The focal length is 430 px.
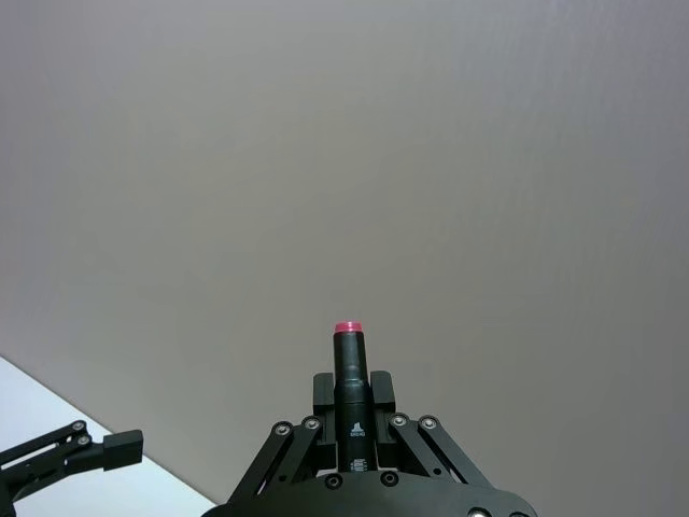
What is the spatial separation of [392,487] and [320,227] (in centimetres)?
24.8

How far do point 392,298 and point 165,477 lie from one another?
315 millimetres

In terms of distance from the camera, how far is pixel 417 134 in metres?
0.291

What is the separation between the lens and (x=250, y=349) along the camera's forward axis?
38.0 centimetres

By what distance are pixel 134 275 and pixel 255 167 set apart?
199 mm

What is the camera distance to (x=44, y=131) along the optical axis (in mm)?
516

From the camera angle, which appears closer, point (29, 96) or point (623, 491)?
point (623, 491)

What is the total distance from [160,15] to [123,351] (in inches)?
13.83

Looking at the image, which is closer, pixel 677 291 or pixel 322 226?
pixel 677 291

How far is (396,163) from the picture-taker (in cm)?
29.9

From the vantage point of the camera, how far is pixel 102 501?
392 millimetres

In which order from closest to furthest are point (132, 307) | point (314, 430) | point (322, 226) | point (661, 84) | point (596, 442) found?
point (314, 430) < point (661, 84) < point (596, 442) < point (322, 226) < point (132, 307)

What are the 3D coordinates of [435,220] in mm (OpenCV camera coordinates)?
(65, -26, 290)

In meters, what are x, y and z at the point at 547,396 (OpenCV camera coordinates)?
(0.131, 0.087, 0.266)

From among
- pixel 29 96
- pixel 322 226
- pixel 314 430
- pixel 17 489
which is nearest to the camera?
pixel 314 430

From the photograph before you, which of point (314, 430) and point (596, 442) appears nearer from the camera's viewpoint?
point (314, 430)

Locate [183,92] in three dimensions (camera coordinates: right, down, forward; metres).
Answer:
(-0.148, -0.157, 0.397)

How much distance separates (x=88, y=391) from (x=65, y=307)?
10.9 centimetres

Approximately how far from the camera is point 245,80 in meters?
0.359

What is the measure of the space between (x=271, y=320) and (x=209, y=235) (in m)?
0.100

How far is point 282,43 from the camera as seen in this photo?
33.9cm

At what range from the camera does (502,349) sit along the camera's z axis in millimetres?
277

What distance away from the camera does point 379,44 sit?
0.981 feet
